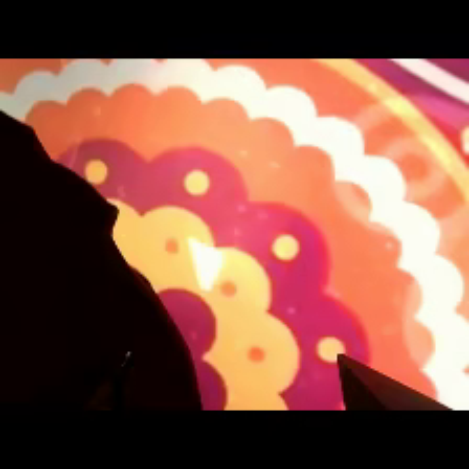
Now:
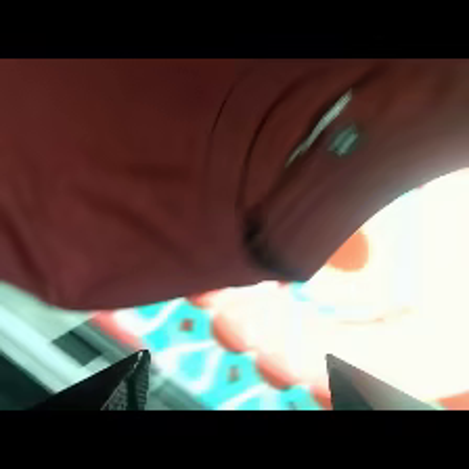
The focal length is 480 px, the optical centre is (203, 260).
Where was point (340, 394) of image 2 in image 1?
on the gripper
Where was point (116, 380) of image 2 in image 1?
on the gripper
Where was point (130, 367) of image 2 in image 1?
on the gripper
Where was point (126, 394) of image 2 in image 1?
on the gripper
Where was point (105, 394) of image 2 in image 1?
on the gripper
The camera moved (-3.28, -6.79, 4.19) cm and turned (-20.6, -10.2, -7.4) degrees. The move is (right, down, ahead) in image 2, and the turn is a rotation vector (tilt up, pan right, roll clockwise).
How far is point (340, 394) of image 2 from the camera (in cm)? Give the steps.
In image 1: it moves with the camera, so can't triangulate
Depth by eye ≈ 17.2 cm
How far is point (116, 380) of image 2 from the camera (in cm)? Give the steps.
In image 1: it moves with the camera, so can't triangulate
Depth by eye ≈ 15.9 cm
